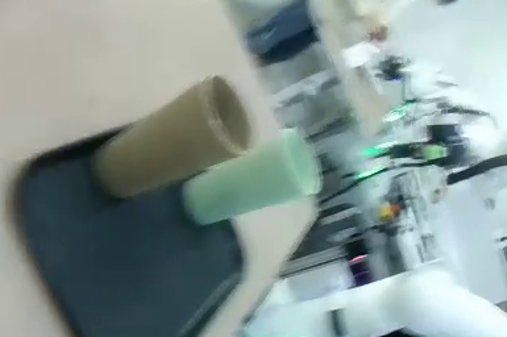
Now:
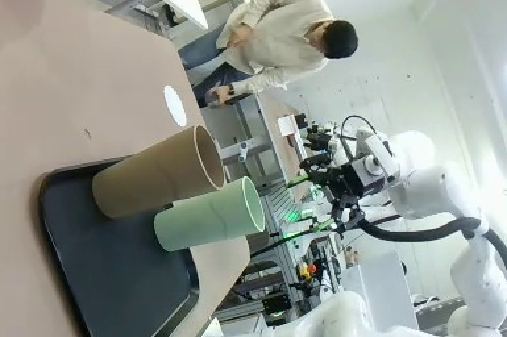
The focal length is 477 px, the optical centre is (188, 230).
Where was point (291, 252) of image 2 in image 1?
[369, 191]
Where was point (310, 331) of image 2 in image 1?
[379, 299]
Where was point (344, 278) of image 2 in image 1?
[430, 215]
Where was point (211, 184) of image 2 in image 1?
[232, 151]
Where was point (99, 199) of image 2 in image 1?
[103, 179]
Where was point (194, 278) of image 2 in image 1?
[235, 254]
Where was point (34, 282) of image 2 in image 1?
[15, 295]
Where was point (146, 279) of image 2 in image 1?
[175, 263]
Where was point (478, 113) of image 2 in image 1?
out of view
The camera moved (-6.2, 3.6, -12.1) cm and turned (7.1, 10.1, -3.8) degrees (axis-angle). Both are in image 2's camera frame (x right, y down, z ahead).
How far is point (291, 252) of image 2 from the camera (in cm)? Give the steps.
Match in image 1: (369, 191)
Lens distortion: too large to triangulate
Estimated depth ≈ 244.8 cm
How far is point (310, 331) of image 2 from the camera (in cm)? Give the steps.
Match in image 1: (379, 299)
Lens distortion: too large to triangulate
Estimated depth ≈ 101.9 cm
